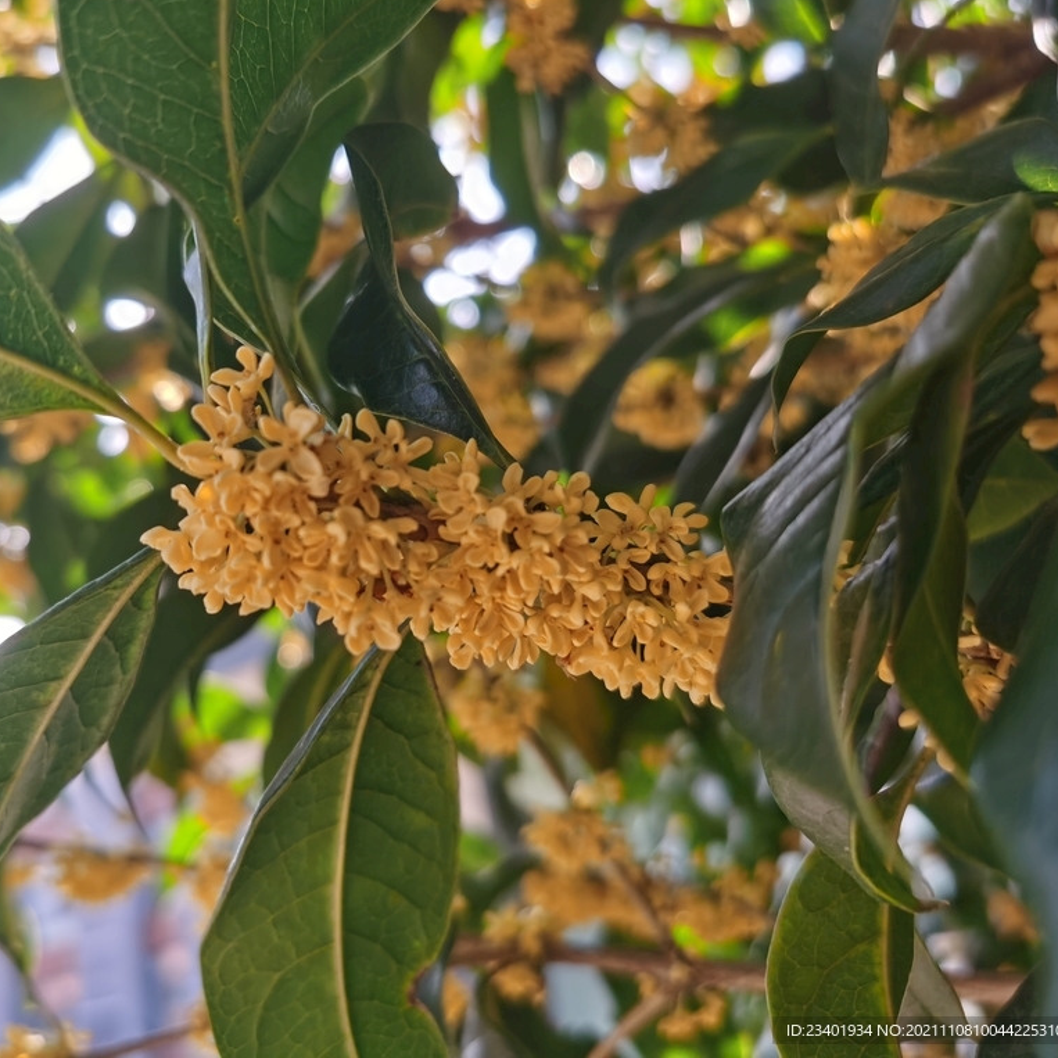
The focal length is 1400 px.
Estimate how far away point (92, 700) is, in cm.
22.3
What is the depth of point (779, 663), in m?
0.155
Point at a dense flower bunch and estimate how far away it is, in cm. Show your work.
Position in the image: (438, 548)
Opposite edges: (182, 463), (724, 626)
Apparent size = sqrt((724 - 182)**2 + (626 - 463)**2) = 566 px
True size ~ 7.5 cm
Depth = focal length * true size / apparent size = 1400 * 7.5 / 566 = 18.6 cm
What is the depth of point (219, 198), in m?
0.202
